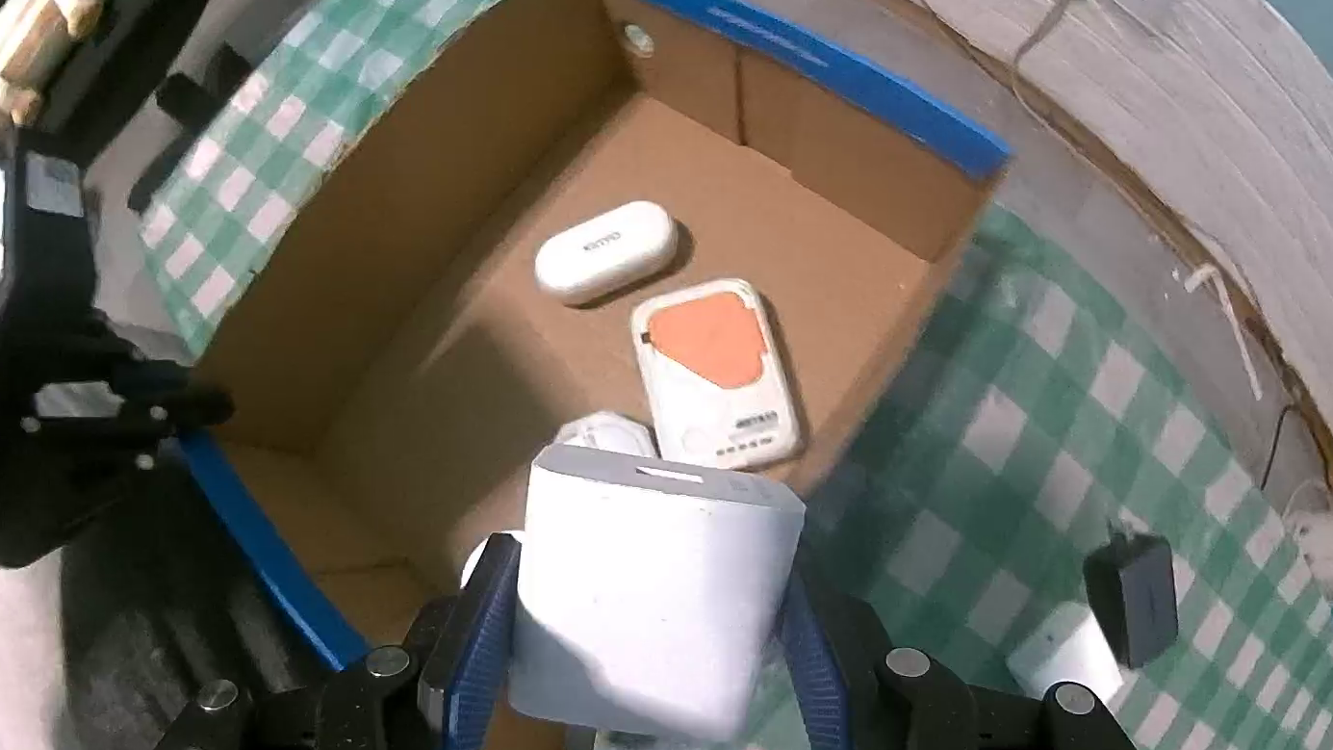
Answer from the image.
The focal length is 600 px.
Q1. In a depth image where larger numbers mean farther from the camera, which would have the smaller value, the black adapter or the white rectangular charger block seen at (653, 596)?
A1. the white rectangular charger block

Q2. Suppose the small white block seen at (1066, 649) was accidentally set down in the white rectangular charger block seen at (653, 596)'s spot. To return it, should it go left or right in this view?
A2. right

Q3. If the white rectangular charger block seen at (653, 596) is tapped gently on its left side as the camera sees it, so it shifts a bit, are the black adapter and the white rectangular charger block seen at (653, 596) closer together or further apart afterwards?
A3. closer together

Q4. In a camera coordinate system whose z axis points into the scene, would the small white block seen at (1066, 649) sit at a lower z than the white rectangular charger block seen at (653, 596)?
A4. no

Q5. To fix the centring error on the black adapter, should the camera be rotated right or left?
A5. right

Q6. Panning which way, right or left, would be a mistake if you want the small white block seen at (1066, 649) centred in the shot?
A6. left

